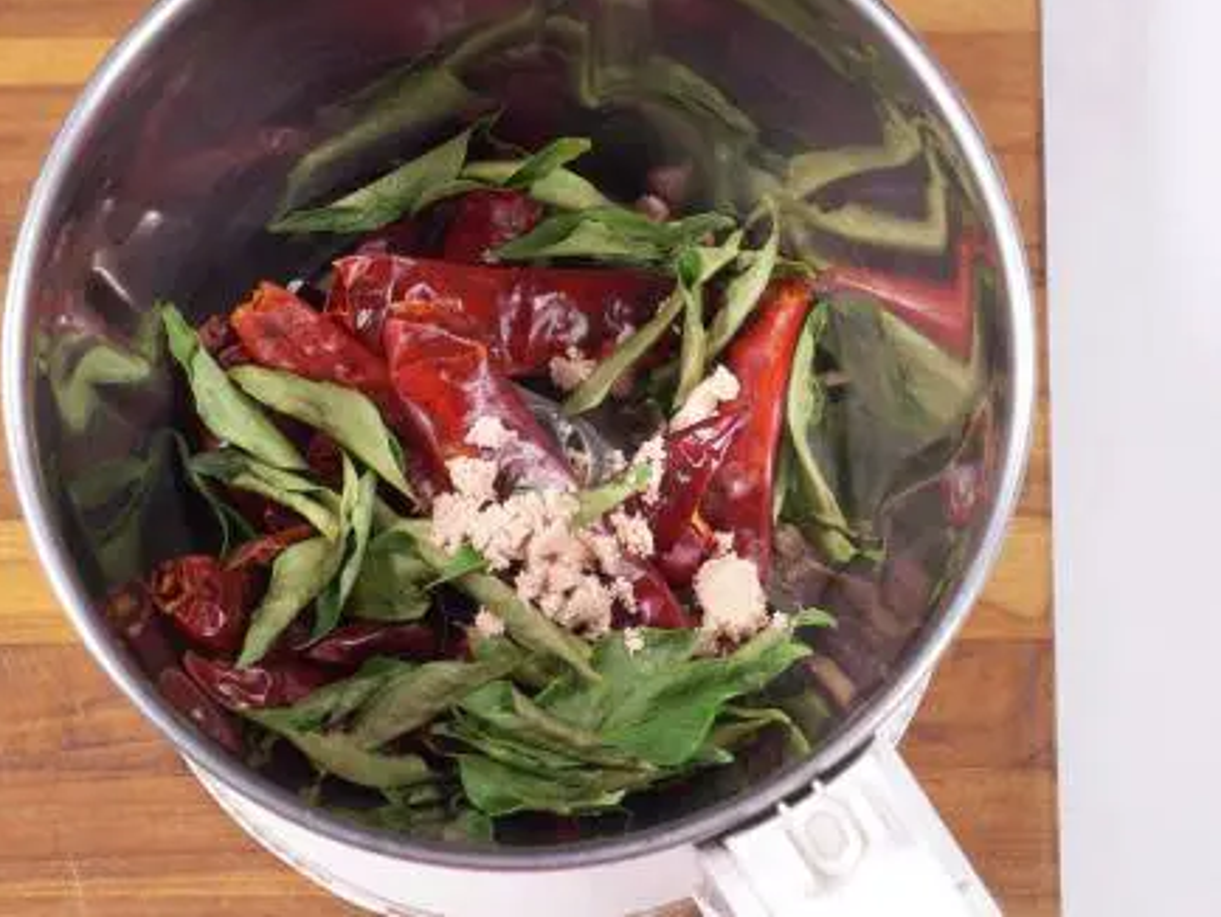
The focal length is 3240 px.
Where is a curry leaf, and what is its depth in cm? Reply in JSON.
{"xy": [803, 451], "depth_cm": 41.0}
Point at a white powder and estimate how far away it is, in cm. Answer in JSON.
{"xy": [541, 541], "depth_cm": 39.4}
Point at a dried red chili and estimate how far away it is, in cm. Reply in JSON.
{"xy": [502, 305], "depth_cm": 41.6}
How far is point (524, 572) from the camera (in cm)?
39.5
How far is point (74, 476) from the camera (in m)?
0.39
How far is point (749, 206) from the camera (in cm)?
42.6
